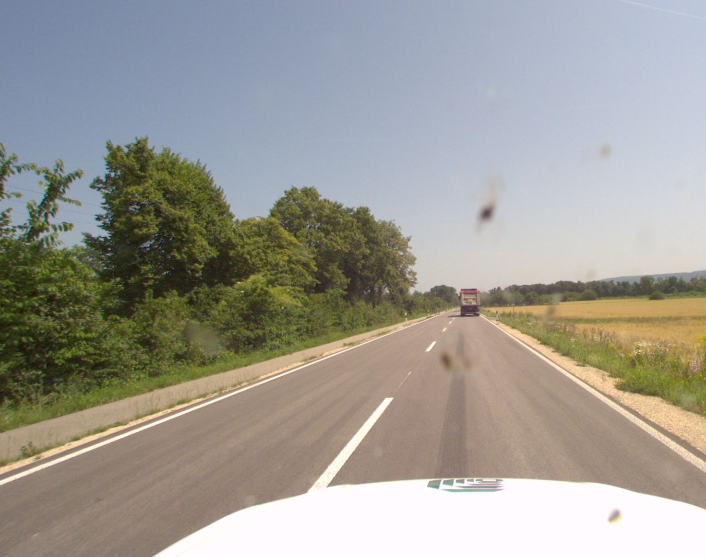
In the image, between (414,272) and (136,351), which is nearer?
(136,351)

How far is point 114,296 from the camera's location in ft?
45.7

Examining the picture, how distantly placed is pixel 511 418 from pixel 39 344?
10.9 m

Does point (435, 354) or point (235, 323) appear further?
point (235, 323)

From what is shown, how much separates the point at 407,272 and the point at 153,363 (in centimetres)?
6196

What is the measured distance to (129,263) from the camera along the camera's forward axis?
24.4 metres

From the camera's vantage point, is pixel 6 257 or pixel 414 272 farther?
pixel 414 272

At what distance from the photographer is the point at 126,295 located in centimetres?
2540

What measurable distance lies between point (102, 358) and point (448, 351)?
30.8ft

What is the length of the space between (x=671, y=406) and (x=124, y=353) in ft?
42.7

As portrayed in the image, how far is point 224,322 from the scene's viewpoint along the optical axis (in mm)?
21614

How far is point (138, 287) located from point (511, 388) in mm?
20679

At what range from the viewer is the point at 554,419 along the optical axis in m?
5.66

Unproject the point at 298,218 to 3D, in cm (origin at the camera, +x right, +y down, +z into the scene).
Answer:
(-418, -506, 4281)

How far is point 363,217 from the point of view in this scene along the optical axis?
55.1 meters

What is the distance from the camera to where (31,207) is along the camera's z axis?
425 inches

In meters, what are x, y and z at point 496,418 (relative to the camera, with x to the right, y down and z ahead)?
(1.91, 1.83, 5.83)

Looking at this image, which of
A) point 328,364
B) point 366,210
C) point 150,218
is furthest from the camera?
point 366,210

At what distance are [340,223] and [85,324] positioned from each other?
3150 centimetres

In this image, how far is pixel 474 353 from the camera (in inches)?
549

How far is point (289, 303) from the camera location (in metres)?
23.6

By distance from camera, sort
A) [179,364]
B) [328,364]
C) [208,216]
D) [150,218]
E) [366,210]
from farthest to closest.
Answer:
[366,210], [208,216], [150,218], [179,364], [328,364]

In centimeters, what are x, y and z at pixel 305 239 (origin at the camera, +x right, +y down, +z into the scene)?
(-342, -316, 4083)
